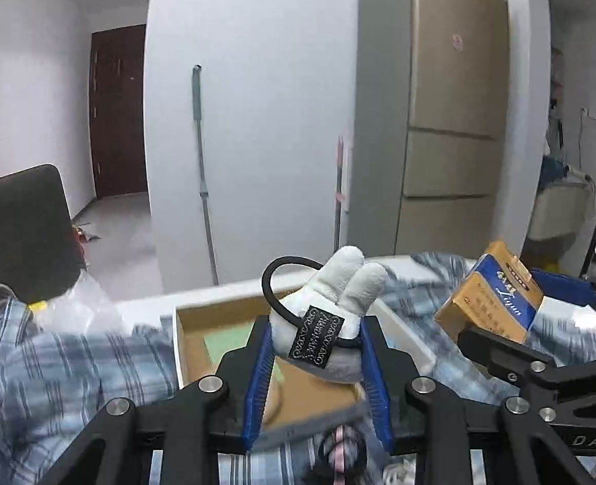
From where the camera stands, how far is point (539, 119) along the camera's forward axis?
3.960 feet

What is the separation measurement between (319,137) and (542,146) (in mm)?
1230

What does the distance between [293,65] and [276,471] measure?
1410mm

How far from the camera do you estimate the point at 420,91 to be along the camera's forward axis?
93.2 centimetres

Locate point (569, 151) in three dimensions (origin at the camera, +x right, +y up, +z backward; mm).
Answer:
(2138, 734, -1747)

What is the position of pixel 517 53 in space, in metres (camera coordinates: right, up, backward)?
(1.084, 0.956, -1.090)

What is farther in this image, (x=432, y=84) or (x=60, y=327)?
(x=432, y=84)

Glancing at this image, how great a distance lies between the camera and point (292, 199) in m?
1.488

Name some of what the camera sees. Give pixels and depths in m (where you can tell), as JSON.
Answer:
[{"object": "black chair", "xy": [26, 230]}, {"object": "open cardboard box", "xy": [193, 333], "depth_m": 0.366}, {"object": "mop", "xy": [204, 173], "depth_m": 1.320}, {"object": "pack", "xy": [493, 302], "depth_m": 0.154}, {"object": "black-and-pink hair tie", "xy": [340, 472]}, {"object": "gold fridge", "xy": [451, 100], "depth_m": 0.967}]

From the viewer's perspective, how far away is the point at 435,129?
1.002 m

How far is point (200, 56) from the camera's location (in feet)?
3.677

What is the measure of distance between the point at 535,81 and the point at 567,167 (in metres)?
0.940

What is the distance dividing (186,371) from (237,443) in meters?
0.271

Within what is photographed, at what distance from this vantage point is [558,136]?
5.968 feet

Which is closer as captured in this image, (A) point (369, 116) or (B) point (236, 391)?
(B) point (236, 391)

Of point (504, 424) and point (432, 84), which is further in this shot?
point (432, 84)

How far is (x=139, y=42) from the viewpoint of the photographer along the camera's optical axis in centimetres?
289.0

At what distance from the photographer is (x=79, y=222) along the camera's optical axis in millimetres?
2801
